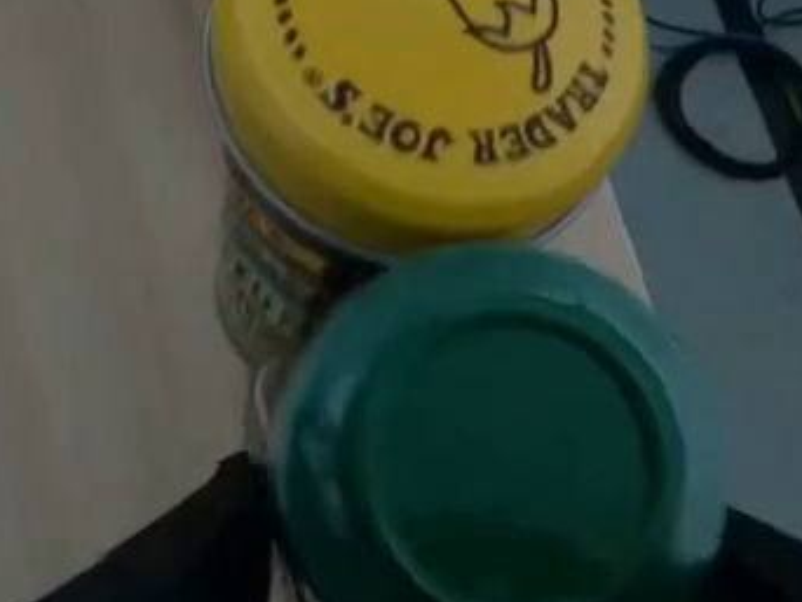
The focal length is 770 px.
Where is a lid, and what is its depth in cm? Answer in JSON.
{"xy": [432, 59], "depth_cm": 7.7}
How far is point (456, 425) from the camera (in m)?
0.074
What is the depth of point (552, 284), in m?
0.076
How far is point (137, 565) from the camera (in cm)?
7.3
